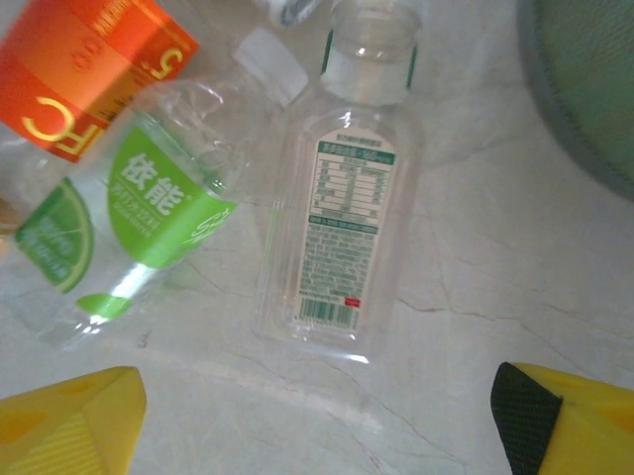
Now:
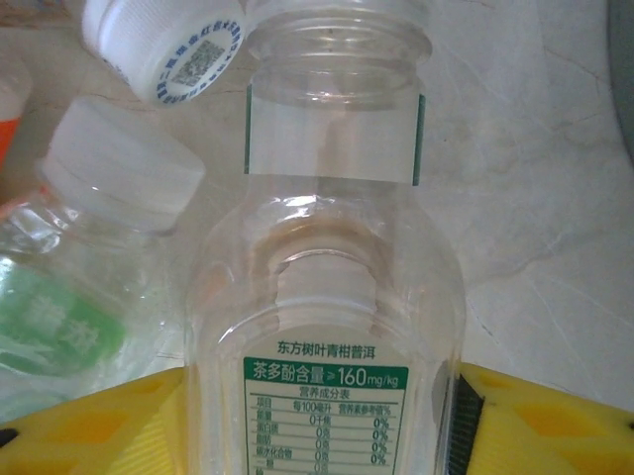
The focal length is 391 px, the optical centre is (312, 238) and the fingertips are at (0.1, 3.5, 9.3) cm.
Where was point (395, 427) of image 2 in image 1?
[386, 184]
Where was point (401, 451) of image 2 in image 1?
[387, 198]
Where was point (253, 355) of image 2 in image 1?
[323, 140]
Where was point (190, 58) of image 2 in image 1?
[297, 3]
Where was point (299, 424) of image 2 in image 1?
[340, 177]
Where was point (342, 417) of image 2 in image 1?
[361, 175]
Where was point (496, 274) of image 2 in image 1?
[452, 159]
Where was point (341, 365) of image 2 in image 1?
[364, 149]
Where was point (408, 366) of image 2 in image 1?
[396, 154]
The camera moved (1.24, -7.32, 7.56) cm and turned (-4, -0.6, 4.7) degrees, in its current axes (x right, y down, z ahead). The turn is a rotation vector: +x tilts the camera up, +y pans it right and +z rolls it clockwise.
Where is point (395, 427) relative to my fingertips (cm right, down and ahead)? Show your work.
Match in image 1: (386, 184)
Lens distortion: small
With the camera's turn undone = (386, 184) rotated by (4, 0.6, -4.7) degrees = (385, 150)
Shift in y = 150 − 427 = -277 px
Pixels from centre = 150 − 238 = -88 px
Depth = (focal length × move down − pixels from centre × move ahead) ÷ shift = (391 × (-7.32) − (-88) × 7.56) ÷ (-277) = (-2862.12 − (-665.28)) ÷ (-277) = -2196.84 ÷ (-277) = 7.9 cm
Right of the camera = (x − centre x) × depth ÷ focal length = (395 − 312) × 7.9 ÷ 391 = 1.7 cm
Down from the camera = (y − centre y) × depth ÷ focal length = (427 − 238) × 7.9 ÷ 391 = 3.8 cm
Offset = (right, down, depth) − fingertips = (1.7, 3.8, 7.9) − (0.1, 3.5, 9.3) = (1.6, 0.3, -1.4) cm
Between the fingers? yes
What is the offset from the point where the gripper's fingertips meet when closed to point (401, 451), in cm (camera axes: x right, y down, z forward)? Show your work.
Match in image 1: (387, 198)
Lens distortion: small
With the camera's turn undone = (387, 198) rotated by (4, 0.6, -4.7) degrees = (387, 164)
Shift in y = 164 − 451 = -287 px
Pixels from centre = 164 − 238 = -74 px
Depth = (focal length × move down − pixels from centre × move ahead) ÷ shift = (391 × (-7.32) − (-74) × 7.56) ÷ (-287) = (-2862.12 − (-559.44)) ÷ (-287) = -2302.68 ÷ (-287) = 8.0 cm
Right of the camera = (x − centre x) × depth ÷ focal length = (401 − 312) × 8.0 ÷ 391 = 1.8 cm
Down from the camera = (y − centre y) × depth ÷ focal length = (451 − 238) × 8.0 ÷ 391 = 4.4 cm
Offset = (right, down, depth) − fingertips = (1.8, 4.4, 8.0) − (0.1, 3.5, 9.3) = (1.7, 0.9, -1.3) cm
Between the fingers? yes
